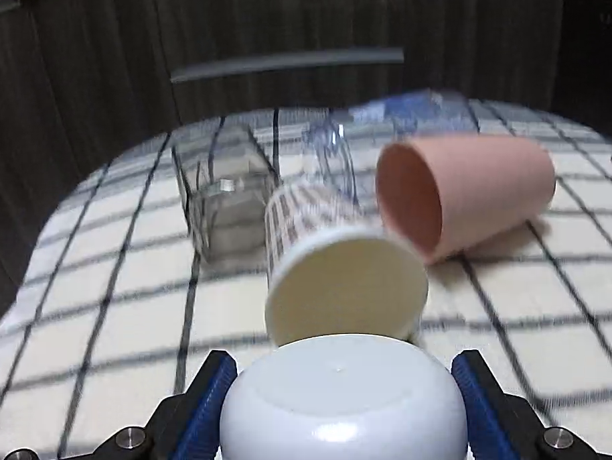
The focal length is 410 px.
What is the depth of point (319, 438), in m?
0.08
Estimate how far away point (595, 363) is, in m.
0.18
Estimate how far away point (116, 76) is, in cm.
90.0
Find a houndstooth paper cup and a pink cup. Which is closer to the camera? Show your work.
Houndstooth paper cup: at (339, 273), depth ≈ 16.4 cm
Pink cup: at (450, 192), depth ≈ 20.3 cm
Comparison: 16.4 < 20.3
Closer: houndstooth paper cup
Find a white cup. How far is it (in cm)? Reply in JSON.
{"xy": [342, 434], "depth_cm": 7.7}
